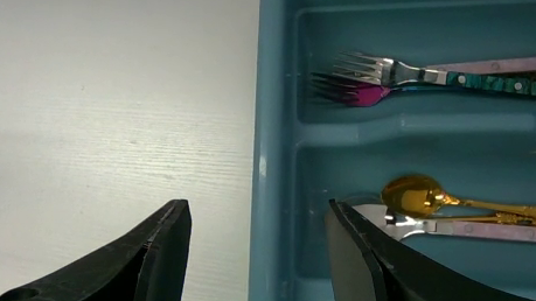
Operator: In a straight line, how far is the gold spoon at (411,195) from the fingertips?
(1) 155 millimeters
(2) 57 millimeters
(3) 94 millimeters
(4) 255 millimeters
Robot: (4)
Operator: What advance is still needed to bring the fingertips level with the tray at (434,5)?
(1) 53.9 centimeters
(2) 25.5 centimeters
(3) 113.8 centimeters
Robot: (2)
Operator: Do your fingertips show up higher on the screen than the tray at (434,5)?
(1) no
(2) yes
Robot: (1)
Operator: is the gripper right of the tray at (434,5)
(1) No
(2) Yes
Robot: (1)
